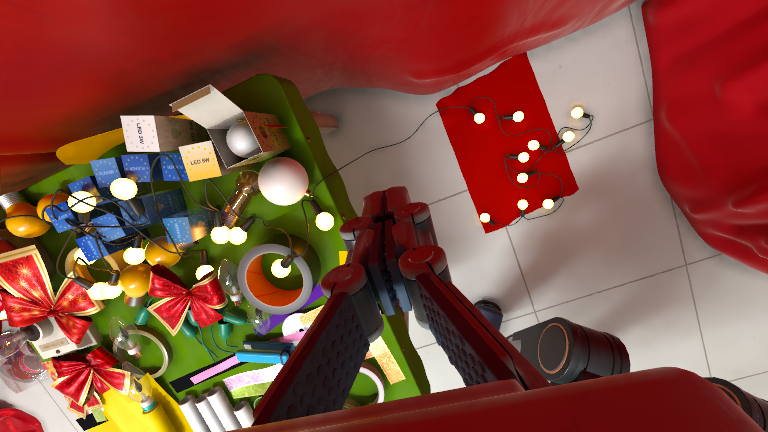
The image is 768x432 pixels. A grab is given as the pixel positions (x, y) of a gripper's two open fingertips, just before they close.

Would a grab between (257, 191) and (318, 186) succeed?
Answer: Yes

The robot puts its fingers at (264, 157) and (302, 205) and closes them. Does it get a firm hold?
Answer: No

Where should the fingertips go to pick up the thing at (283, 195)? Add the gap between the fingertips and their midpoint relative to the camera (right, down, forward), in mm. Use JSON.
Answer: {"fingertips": [[272, 207], [311, 163]], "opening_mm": 80, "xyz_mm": [-119, -39, 425]}

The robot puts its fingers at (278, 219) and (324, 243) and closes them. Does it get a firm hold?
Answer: No

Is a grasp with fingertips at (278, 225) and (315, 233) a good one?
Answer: No

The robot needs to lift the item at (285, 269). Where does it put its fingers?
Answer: [[275, 250], [302, 261]]

